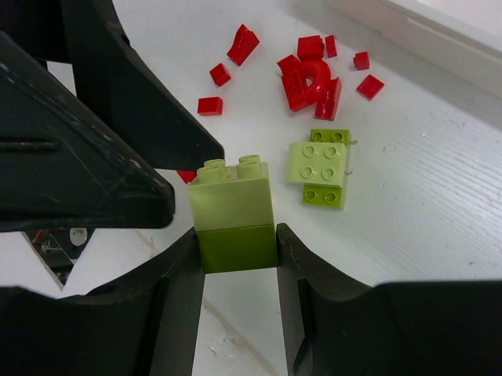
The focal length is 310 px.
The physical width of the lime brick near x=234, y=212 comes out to 31 mm.
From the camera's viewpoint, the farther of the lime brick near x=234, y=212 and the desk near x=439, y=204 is the desk.
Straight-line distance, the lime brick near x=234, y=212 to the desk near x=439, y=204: 183 mm.
